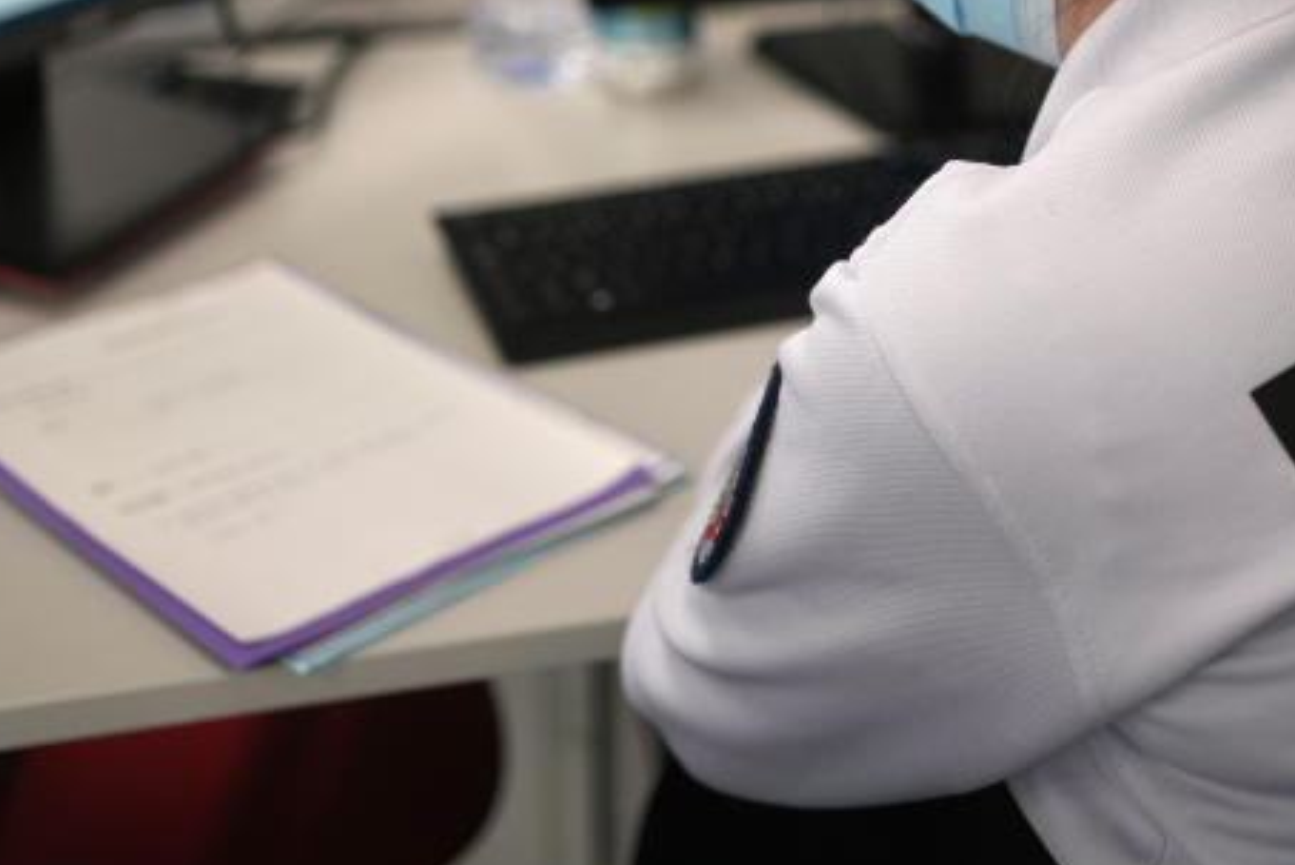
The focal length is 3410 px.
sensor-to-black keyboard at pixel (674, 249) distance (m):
1.83
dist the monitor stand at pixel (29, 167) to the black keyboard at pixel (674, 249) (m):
0.37
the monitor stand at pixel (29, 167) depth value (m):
1.89
